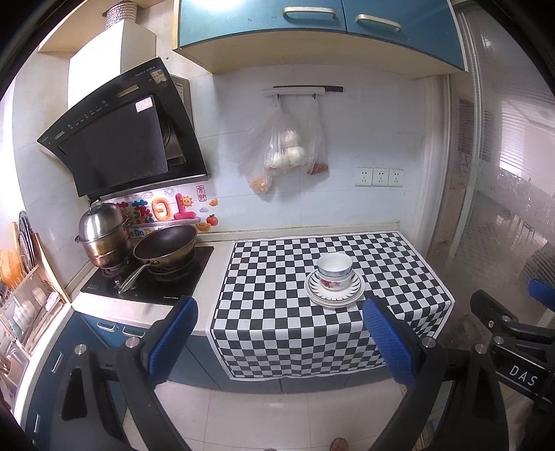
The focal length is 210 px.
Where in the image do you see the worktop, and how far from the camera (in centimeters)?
(215, 273), 84.8 centimeters

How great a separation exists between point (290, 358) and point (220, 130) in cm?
94.1

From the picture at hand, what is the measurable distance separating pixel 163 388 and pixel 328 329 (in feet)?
3.94

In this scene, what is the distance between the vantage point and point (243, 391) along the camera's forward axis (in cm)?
96.4

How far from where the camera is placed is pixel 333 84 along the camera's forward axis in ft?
2.35

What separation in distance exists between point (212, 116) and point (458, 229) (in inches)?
46.30

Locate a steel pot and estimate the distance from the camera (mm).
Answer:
[102, 236], 722 mm

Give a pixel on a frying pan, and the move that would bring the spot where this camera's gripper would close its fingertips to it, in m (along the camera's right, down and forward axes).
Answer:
[164,243], offset (-0.530, 0.004, 0.763)

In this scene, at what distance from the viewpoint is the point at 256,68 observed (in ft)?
2.25

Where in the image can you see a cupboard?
(312, 31)

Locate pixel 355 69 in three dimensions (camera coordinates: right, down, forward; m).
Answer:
(0.324, -0.706, 0.674)

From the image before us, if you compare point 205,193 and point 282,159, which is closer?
point 282,159

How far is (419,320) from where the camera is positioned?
0.59m

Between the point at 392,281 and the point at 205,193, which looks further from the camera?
the point at 205,193

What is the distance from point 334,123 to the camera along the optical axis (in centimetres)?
80.7

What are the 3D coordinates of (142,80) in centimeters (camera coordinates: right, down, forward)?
(-42.1, -47.2, 42.4)

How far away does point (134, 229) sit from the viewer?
3.480 ft

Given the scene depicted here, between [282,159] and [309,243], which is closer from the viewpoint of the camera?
[282,159]

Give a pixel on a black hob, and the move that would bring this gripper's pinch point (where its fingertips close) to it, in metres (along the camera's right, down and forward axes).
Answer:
[149, 277], offset (-0.582, 0.159, 0.692)

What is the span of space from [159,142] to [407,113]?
41.86 inches

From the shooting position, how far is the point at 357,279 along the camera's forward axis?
27.39 inches

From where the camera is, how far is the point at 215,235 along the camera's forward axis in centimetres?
107.1
